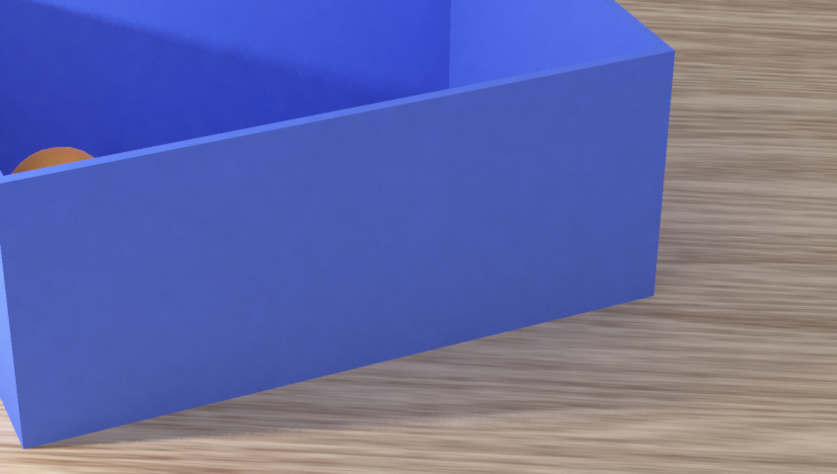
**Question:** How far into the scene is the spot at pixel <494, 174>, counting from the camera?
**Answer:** 117.1 cm

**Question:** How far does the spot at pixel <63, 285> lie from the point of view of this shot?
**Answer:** 108.9 cm

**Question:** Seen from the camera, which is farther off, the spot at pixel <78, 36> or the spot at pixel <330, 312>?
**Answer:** The spot at pixel <78, 36>

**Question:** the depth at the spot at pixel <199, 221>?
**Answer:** 110.4 cm

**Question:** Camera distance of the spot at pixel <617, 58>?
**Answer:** 117.1 cm

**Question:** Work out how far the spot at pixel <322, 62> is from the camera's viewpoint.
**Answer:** 143.7 cm

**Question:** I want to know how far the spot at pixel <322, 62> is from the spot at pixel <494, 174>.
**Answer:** 30.1 cm

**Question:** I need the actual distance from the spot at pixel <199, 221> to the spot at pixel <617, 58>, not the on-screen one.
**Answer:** 26.0 cm

